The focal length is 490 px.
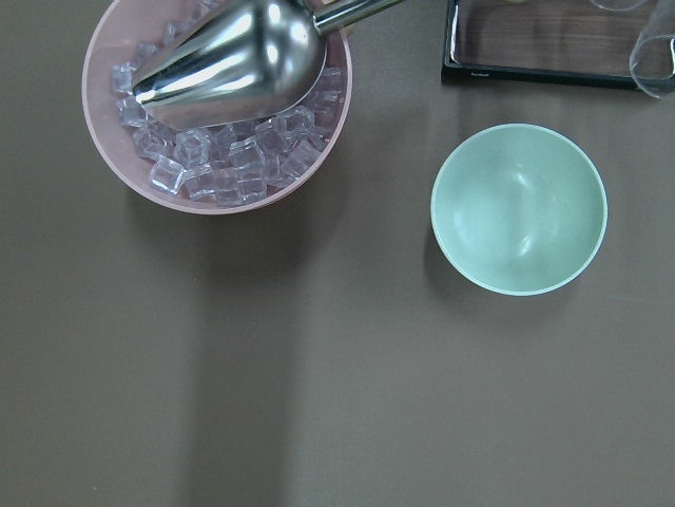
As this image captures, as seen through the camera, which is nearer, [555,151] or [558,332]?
[555,151]

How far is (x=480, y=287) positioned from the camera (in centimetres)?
43.2

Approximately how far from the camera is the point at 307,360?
1.415 feet

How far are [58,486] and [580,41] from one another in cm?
61.4

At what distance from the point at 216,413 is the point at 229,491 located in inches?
2.66

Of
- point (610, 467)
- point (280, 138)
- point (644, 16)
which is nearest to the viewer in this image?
point (280, 138)

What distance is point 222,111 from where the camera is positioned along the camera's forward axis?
1.204ft

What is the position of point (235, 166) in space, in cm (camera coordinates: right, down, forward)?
(-8.3, -6.9, 39.1)

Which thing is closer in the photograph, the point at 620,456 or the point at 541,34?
the point at 620,456

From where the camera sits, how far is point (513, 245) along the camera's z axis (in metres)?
0.426

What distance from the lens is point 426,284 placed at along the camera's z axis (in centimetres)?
43.4

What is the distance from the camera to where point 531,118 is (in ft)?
1.455

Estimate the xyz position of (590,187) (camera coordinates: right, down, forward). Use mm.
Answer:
(200, -51, 388)

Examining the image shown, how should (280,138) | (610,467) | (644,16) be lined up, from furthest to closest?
1. (644,16)
2. (610,467)
3. (280,138)

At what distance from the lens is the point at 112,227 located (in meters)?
0.447

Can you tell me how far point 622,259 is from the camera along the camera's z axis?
429 millimetres

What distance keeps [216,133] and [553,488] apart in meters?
0.408

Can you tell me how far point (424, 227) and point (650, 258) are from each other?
0.199 metres

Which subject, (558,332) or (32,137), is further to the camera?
(32,137)

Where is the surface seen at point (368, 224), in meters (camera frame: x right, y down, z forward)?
(0.027, -0.025, 0.440)

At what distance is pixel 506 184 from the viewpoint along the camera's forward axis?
0.429m

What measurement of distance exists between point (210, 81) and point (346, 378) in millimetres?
265

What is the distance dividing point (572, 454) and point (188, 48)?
45.1cm
